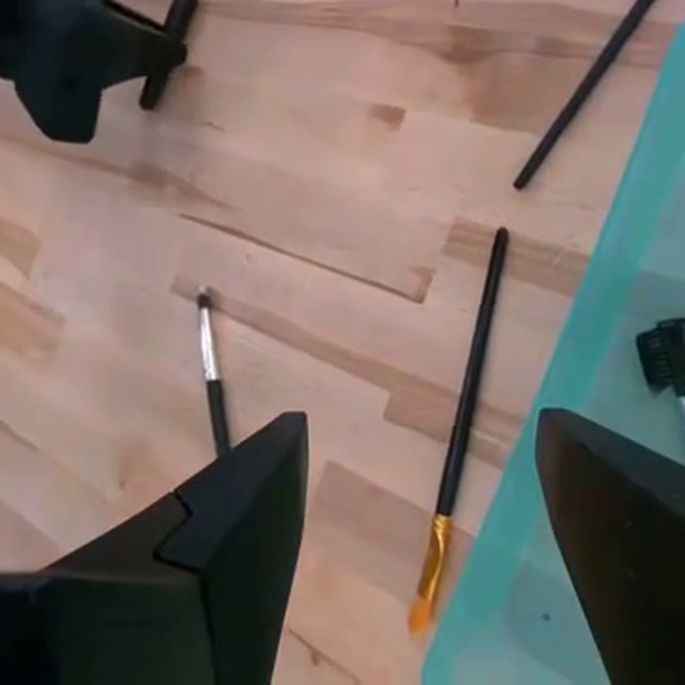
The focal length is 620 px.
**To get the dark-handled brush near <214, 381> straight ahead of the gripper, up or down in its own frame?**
down

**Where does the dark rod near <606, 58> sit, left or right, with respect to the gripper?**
right

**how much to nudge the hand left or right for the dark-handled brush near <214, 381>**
left by 10.0 centimeters

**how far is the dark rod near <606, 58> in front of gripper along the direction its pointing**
approx. 19.2 centimeters

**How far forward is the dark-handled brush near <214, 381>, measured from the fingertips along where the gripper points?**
approx. 21.4 centimeters

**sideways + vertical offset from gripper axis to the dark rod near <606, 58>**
right by 8.7 centimeters, up by 7.6 centimeters

